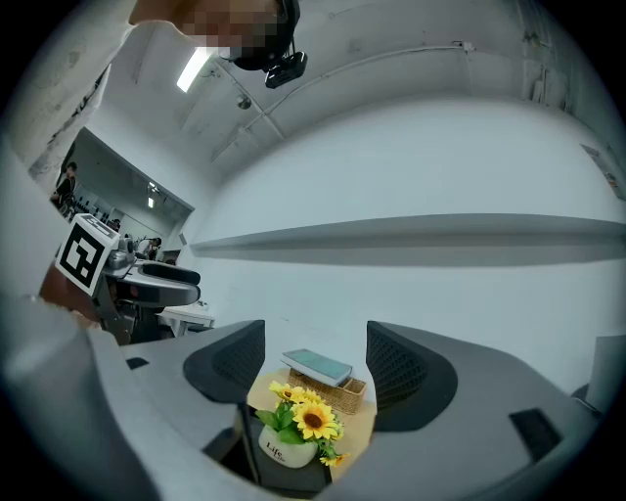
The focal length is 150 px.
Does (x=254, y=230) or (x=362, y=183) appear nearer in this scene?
(x=362, y=183)

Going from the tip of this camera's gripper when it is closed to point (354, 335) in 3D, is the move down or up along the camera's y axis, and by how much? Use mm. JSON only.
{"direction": "down", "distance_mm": 326}

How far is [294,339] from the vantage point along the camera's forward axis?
0.698 m

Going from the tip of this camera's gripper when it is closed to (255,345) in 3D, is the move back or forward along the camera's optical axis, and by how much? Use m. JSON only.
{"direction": "back", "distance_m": 0.030}

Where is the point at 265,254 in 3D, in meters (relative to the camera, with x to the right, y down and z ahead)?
(-0.363, 0.054, 1.101)

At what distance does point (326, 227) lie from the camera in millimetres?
746

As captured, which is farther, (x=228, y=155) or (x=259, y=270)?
(x=228, y=155)

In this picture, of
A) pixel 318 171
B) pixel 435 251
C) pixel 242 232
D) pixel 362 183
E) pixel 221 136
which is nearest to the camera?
pixel 435 251

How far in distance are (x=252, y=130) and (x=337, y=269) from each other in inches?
90.96

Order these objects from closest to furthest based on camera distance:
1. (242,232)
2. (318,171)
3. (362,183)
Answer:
(362,183) < (318,171) < (242,232)

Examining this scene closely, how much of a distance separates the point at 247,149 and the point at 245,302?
2.381m

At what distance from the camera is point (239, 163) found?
7.788 feet

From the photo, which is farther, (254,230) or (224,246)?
(224,246)

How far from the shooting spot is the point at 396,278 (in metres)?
0.589

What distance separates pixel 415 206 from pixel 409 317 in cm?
44.7

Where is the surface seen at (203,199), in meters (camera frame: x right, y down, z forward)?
(-2.021, -0.906, 2.302)

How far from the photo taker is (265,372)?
0.680 m

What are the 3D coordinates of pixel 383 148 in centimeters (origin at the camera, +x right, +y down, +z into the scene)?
(44.0, -61.7, 75.9)

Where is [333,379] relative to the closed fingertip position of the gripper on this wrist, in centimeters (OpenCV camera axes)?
(7.4, 38.0, 28.3)

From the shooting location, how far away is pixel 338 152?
3.166ft

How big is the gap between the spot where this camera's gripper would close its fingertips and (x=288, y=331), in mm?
758

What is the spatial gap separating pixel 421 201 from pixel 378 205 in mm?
184

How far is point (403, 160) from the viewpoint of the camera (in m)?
0.646

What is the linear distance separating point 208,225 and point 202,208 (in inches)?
33.47

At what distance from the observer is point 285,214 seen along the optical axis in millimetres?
927

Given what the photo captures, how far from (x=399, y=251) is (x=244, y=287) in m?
1.081

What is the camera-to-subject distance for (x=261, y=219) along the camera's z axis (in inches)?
41.35
